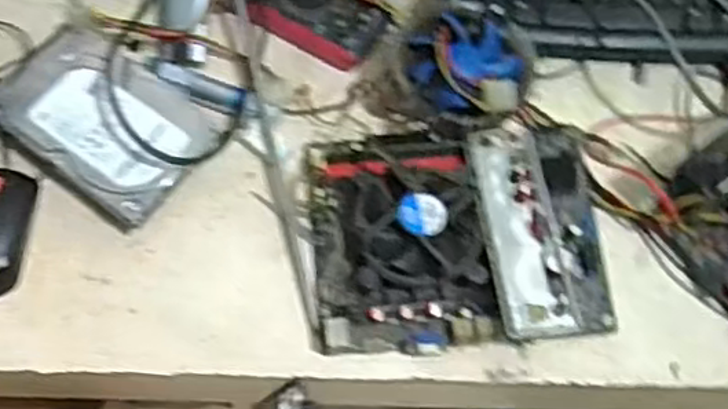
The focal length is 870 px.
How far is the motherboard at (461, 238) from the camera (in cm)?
64.0
